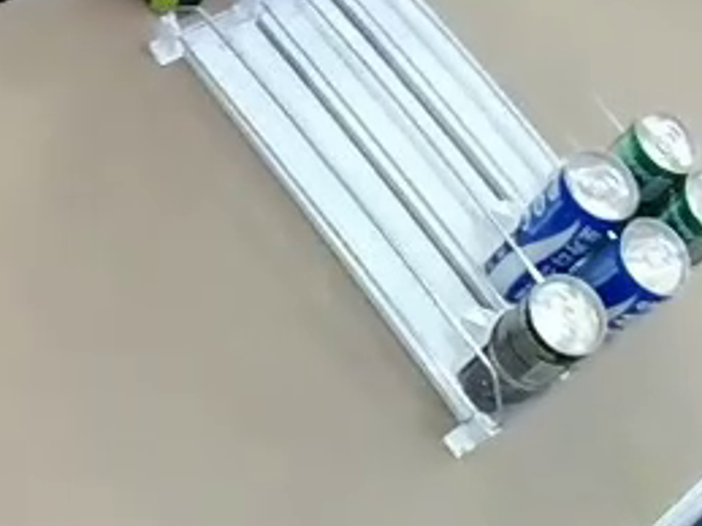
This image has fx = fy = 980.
The surface at <115, 288> lies at roughly 63.4 centimetres from the camera.
The Euclidean distance from the surface at <695, 378> to the surface at <207, 98> measures 43.4 centimetres.
Judging by eye, the surface at <622, 286> is 60.0 centimetres from the camera.
The camera sees the surface at <340, 264> at a depth of 69.1 centimetres.
Measured from the camera, the surface at <695, 378> is 74.7 centimetres away.
Measured from the camera, the surface at <207, 98> is 71.7 centimetres away.
In this photo, of the surface at <565, 50> and the surface at <472, 212>, the more distant one is the surface at <565, 50>.
